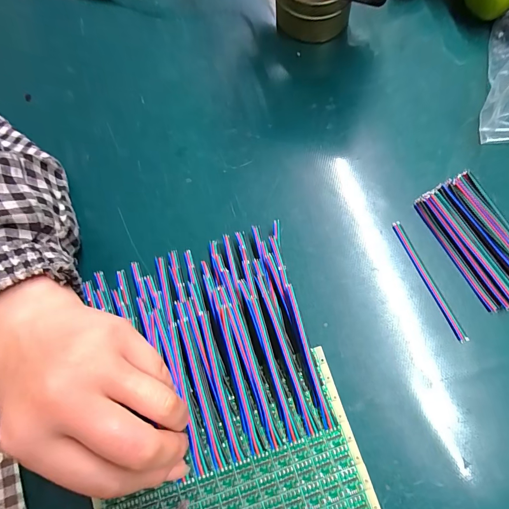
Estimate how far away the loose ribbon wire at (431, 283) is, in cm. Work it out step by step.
Endpoints: (394, 222), (464, 342)
Physical span ≈ 10.0 cm
Apparent span = √((464 − 394)² + (342 − 222)²) = 139 px
Focal length ≈ 320 px
Distance from the camera = focal length × physical span ÷ apparent span = 320 × 10.0 ÷ 139 = 23.0 cm
